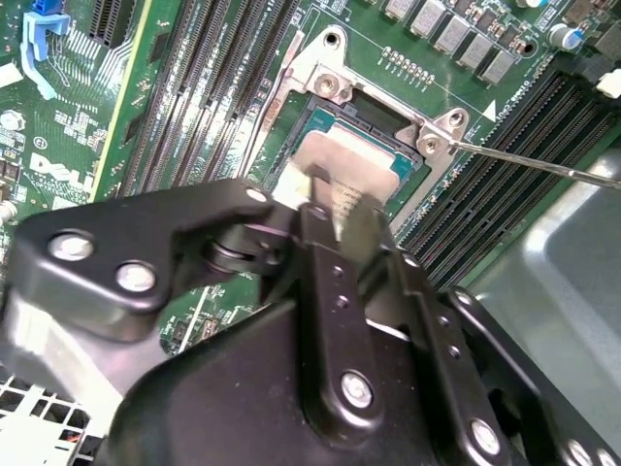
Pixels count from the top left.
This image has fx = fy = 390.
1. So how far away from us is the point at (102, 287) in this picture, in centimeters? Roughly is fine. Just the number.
6
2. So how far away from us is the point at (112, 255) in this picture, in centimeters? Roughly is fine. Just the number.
7
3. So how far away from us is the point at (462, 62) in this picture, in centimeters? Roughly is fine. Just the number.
13
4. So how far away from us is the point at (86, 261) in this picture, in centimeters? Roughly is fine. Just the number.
6
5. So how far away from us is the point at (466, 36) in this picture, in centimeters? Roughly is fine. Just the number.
13
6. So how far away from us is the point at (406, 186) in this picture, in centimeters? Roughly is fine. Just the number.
16
